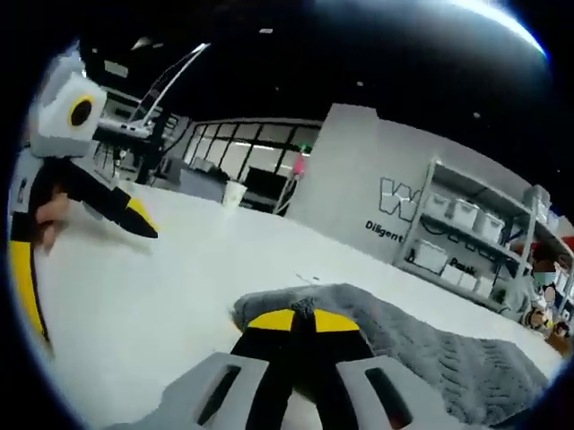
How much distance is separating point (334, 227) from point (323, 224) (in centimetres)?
17.2

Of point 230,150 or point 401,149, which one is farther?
point 230,150

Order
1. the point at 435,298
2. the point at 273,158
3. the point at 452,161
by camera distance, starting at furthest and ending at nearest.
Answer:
the point at 273,158
the point at 452,161
the point at 435,298

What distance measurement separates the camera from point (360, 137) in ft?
8.108

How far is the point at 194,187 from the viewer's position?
2.149 metres

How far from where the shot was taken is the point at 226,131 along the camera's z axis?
470.2 centimetres

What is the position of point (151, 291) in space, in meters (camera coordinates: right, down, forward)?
(-0.119, 0.055, 0.113)

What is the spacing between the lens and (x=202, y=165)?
2.747 metres

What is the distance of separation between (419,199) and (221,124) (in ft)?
17.868

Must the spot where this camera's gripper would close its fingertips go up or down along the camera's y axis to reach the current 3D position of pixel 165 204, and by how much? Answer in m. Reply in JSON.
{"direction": "up", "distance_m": 0.099}

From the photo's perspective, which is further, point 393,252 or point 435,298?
point 393,252

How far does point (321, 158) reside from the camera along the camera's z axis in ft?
8.823

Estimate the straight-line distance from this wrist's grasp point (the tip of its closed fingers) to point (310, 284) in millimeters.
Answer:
144

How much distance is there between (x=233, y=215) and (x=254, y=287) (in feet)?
1.245

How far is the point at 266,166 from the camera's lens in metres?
3.993

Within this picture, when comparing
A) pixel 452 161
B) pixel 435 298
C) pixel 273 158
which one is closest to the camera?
pixel 435 298

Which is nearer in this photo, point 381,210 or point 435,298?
point 435,298

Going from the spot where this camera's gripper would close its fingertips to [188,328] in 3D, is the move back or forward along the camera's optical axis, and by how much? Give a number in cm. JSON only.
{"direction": "back", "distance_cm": 2.6}

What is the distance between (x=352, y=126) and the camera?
251.2cm

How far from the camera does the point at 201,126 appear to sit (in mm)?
5202

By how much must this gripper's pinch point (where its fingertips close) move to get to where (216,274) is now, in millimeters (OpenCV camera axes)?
(-102, 1, 65)

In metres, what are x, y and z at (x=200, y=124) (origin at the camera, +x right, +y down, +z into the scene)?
(-3.346, -3.428, 5.222)

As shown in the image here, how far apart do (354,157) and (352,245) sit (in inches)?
48.75

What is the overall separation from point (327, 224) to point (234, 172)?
2.997 m

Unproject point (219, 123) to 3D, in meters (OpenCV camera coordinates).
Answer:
(-2.423, -3.103, 4.880)

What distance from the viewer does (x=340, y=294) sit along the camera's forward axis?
19.3 cm

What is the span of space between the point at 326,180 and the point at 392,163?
0.983m
